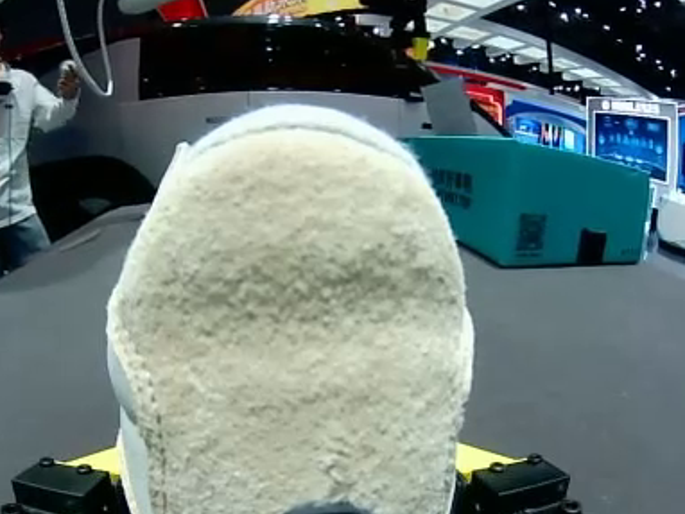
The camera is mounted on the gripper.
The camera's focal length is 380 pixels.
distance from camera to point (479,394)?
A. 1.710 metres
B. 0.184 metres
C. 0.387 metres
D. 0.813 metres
B
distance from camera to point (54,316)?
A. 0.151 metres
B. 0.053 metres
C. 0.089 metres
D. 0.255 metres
D
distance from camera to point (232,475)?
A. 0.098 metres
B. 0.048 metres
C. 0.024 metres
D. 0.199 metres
B
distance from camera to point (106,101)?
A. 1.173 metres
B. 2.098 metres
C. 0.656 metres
B
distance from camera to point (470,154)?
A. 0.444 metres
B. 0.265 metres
A
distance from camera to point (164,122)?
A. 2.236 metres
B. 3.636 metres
A
